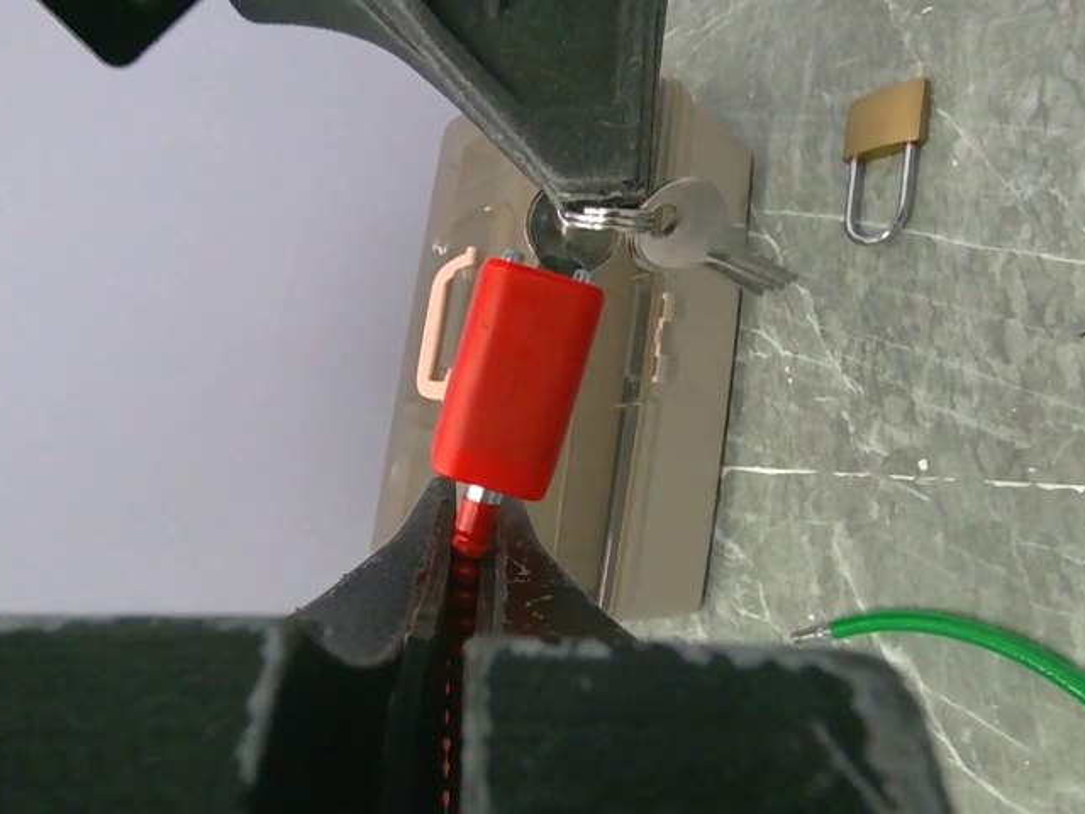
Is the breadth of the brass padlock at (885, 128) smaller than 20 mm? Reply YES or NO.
NO
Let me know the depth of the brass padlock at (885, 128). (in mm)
515 mm
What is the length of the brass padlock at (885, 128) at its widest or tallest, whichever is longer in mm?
110 mm
